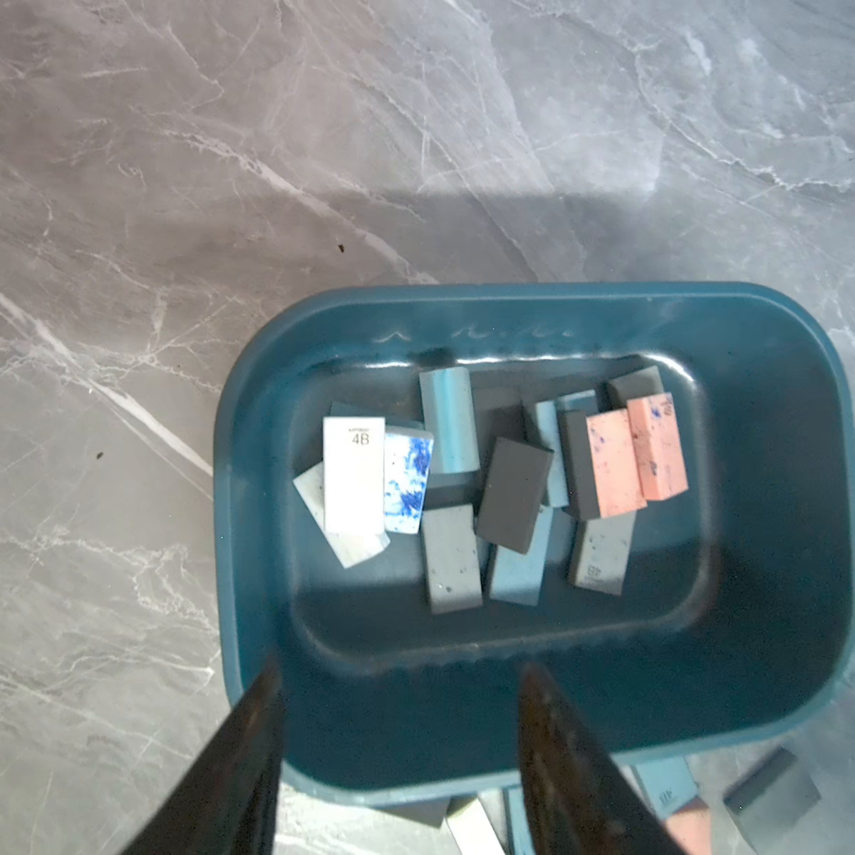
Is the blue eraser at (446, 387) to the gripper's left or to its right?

Right.

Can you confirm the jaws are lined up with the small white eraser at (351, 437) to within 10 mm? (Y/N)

N.

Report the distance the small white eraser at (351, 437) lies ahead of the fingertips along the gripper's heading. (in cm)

10.5 cm.

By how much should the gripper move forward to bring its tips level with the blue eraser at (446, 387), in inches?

5.3 in.

